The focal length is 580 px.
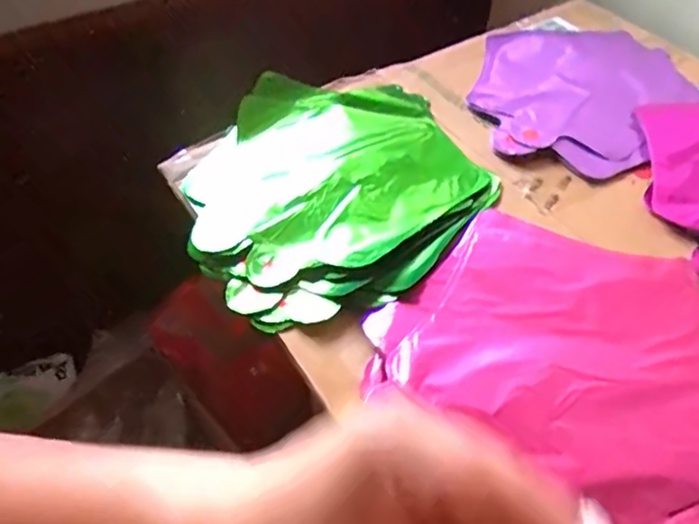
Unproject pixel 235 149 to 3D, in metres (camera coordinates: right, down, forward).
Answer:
(-0.109, -0.108, 0.555)

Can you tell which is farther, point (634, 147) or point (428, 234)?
point (634, 147)

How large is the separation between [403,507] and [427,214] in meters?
0.34

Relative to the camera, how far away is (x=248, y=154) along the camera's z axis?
53.7cm

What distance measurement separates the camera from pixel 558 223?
49.4 centimetres

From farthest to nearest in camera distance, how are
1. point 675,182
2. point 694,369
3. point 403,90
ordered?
point 403,90
point 675,182
point 694,369

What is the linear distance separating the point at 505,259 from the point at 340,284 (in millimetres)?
133

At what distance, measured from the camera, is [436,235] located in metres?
0.47

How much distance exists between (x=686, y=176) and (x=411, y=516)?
486 mm

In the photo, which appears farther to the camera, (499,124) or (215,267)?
(499,124)

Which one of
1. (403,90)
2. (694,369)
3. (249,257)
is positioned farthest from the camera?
(403,90)

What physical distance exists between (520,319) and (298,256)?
0.17 m

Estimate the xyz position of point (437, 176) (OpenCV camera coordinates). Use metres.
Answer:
(0.080, -0.078, 0.525)

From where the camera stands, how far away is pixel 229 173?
20.85 inches

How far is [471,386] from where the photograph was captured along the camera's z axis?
38.3 centimetres

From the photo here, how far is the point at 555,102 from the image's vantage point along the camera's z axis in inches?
23.61

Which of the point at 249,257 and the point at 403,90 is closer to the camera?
the point at 249,257

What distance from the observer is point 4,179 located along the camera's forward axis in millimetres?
369

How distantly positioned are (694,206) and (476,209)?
0.19 metres

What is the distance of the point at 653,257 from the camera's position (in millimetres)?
457

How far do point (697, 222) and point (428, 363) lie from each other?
0.28 meters

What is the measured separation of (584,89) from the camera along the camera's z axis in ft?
2.02

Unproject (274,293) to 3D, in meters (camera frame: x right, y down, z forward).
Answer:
(-0.057, 0.024, 0.440)
